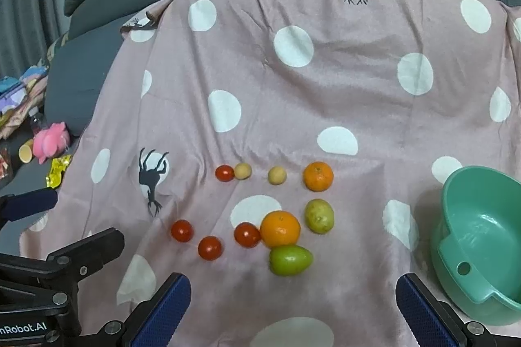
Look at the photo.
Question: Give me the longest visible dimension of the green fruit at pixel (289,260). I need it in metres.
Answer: It comes to about 0.045 m.

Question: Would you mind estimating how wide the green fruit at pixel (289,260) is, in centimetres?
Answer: 3.2 cm

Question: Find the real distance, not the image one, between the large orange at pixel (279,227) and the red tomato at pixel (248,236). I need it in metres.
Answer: It comes to 0.039 m.

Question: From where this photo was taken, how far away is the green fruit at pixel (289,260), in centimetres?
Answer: That's 25.2 cm.

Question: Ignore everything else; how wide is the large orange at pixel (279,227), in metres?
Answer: I'd put it at 0.045 m.

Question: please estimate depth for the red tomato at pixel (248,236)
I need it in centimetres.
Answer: It's about 28.2 cm away.

